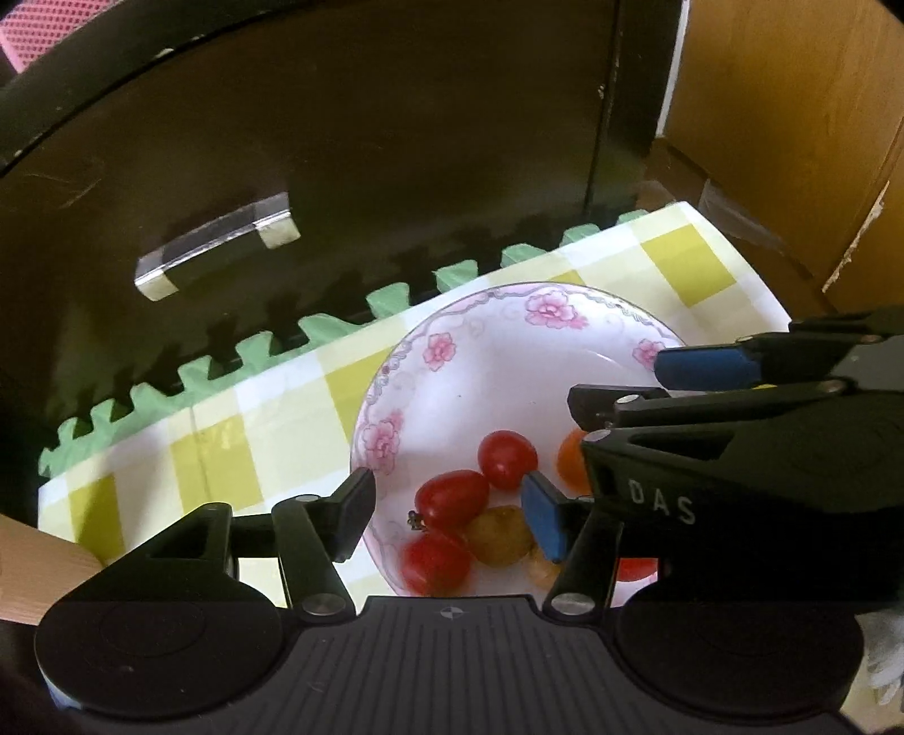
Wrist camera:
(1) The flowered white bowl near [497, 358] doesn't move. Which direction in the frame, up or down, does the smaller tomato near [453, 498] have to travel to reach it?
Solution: up
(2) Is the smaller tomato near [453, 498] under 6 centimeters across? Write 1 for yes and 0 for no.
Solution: 1
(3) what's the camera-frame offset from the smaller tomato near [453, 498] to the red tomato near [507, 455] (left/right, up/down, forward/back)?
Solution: right by 2.4 centimeters; up by 1.8 centimeters; forward by 0.7 centimeters
